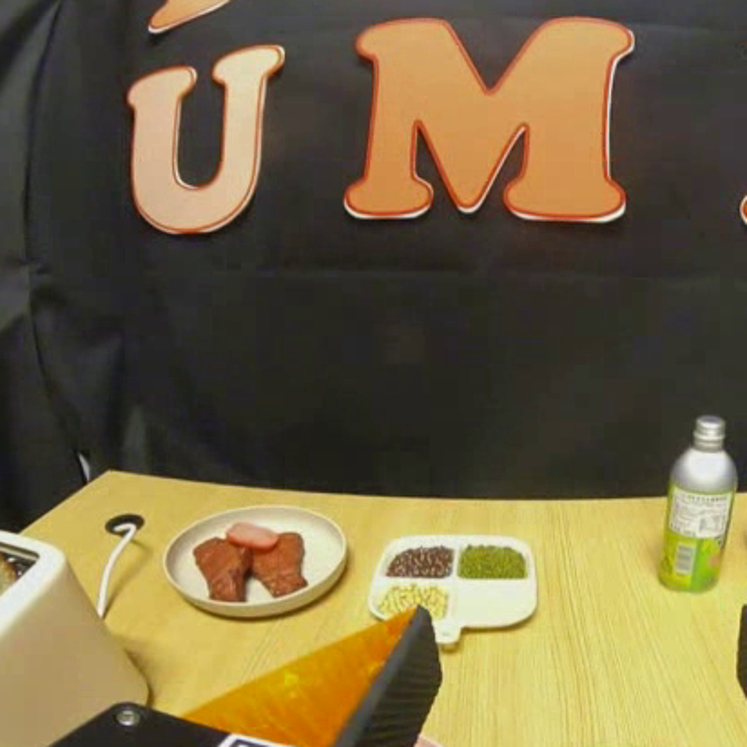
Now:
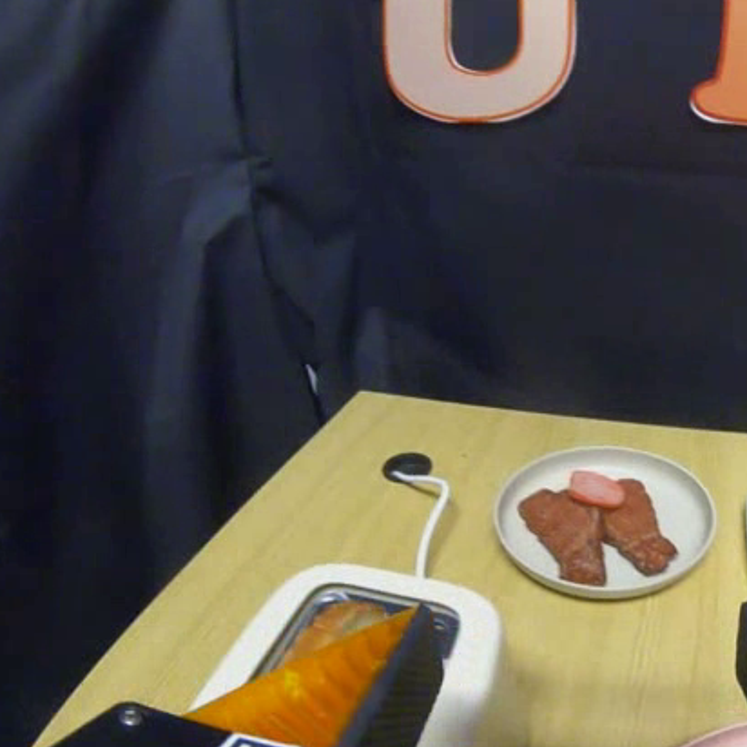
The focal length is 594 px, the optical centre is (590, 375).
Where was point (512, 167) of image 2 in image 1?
[220, 271]
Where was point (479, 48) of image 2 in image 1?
[196, 164]
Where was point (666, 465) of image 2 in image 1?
[320, 519]
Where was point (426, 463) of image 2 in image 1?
[141, 521]
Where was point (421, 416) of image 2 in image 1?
[149, 488]
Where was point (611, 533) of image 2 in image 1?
[256, 569]
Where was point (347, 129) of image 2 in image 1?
[112, 235]
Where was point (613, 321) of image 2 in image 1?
[304, 403]
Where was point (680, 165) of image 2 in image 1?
[344, 260]
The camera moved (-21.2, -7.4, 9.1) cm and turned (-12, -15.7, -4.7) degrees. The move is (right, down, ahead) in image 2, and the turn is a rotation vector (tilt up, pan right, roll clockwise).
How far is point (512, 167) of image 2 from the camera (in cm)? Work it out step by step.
In image 1: (220, 271)
Lens distortion: too large to triangulate
Depth by eye: about 70.7 cm
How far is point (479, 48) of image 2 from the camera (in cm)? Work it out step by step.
In image 1: (196, 164)
Lens distortion: too large to triangulate
Depth by eye: about 62.9 cm
